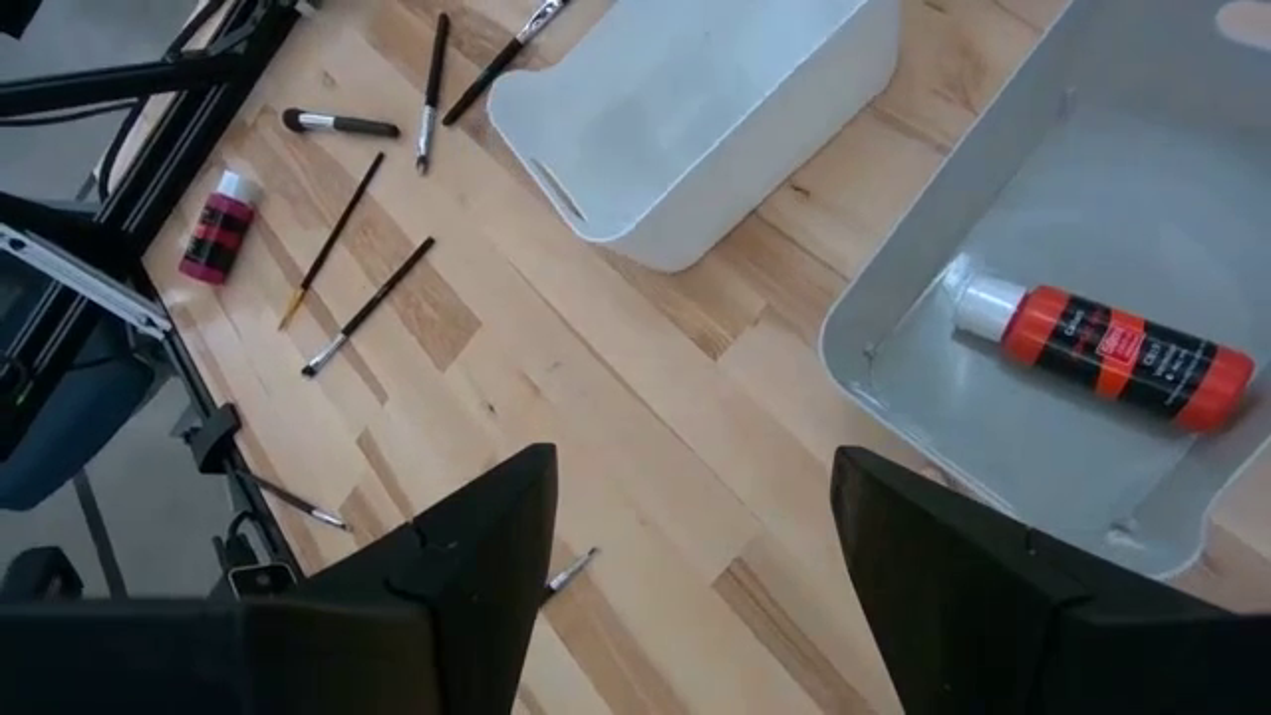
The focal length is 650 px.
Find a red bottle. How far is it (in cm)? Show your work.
Pixel: (1113, 348)
Opposite edges: (1087, 389), (1115, 310)
Apparent size = sqrt((1115 - 1087)^2 + (389 - 310)^2) = 84 px
True size: about 3.3 cm
Distance = focal length * true size / apparent size = 650 * 3.3 / 84 = 25.5 cm
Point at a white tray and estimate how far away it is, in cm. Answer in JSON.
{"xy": [676, 120], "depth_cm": 39.7}
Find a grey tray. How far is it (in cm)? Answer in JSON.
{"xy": [856, 316], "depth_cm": 28.0}
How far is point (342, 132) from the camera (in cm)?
54.6
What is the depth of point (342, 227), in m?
0.52
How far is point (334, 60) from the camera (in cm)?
57.3
